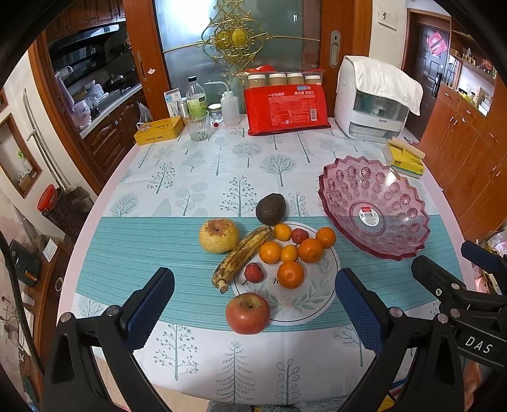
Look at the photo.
Which arrow key, left or right, moves a cursor on this image from the dark avocado @ [270, 210] toward the white appliance @ [365, 116]? right
If the left and right halves of the photo were swapped, would the white appliance @ [365, 116] end up in the right half? no
